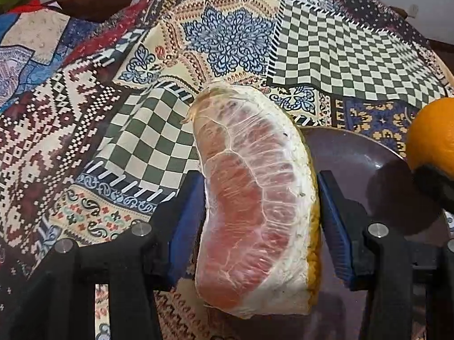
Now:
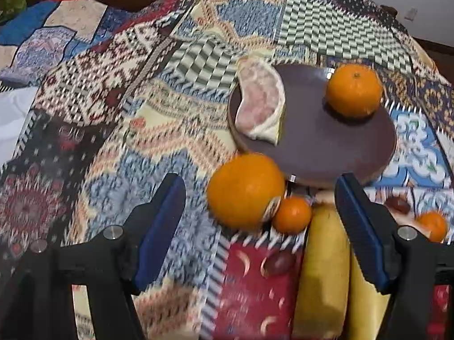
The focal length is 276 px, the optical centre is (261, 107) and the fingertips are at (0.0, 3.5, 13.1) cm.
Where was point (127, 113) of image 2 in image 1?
[43, 244]
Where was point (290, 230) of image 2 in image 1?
out of view
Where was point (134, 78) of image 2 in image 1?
[57, 168]
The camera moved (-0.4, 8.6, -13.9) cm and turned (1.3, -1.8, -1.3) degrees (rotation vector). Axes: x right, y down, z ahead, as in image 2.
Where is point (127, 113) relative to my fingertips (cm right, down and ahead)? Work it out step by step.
In image 1: (43, 244)
Lens distortion: too large to triangulate
Depth ≈ 25.7 cm
Right of the camera ≈ -13.7 cm
Down from the camera ≈ 0.6 cm
Offset = (right, down, depth) - fingertips = (-13.7, 0.6, 25.7) - (0.0, 3.5, 13.1) = (-13.7, -2.9, 12.6) cm
Would the fingertips close on that exact spot? no
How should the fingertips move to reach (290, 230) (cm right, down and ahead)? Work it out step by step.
In image 1: out of view, so can't triangulate
Depth ≈ 20.2 cm
Right of the camera ≈ 2.3 cm
Down from the camera ≈ 9.7 cm
Offset = (right, down, depth) - fingertips = (2.3, 9.7, 20.2) - (0.0, 3.5, 13.1) = (2.3, 6.2, 7.1) cm
Would the fingertips close on that exact spot? no
